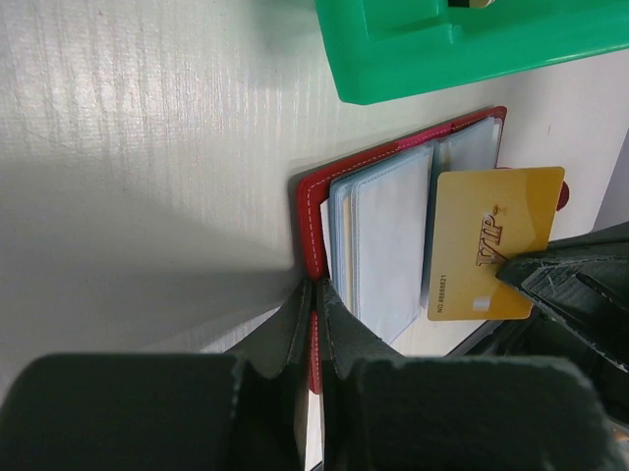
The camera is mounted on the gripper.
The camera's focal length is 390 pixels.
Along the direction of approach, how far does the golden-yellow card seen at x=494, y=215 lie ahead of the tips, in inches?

About 1.6 inches, forward only.

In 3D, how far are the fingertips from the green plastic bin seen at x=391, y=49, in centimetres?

roughly 8.8 centimetres

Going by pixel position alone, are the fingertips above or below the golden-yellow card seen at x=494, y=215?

The fingertips appear below the golden-yellow card seen at x=494, y=215 in the picture.

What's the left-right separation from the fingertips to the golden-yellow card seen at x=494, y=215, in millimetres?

83 millimetres right or so.

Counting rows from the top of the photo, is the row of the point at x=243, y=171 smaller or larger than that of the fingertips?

The row number is smaller for the point at x=243, y=171.

